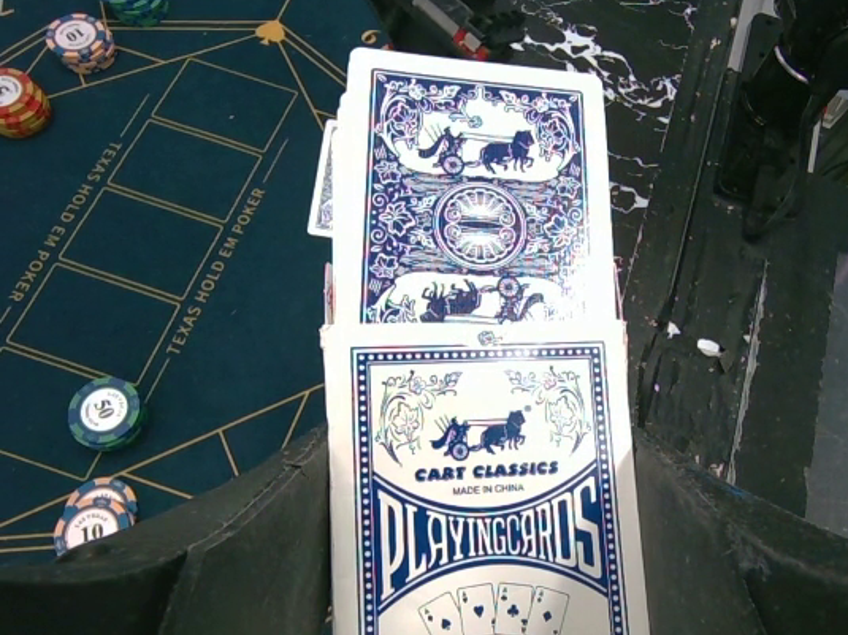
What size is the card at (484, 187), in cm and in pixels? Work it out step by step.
Real size ≈ 6.2 cm
Edge pixels: (337, 186), (610, 189)
Apparent size = √((610 − 337)² + (189 − 186)²) = 273 px
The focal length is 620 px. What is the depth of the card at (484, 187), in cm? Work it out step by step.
Distance = focal length × real size / apparent size = 620 × 6.2 / 273 = 14.1 cm
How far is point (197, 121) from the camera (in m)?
0.453
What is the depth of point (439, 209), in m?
0.138
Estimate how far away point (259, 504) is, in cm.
9.2
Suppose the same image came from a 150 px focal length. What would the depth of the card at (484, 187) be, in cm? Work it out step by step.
Distance = focal length × real size / apparent size = 150 × 6.2 / 273 = 3.4 cm
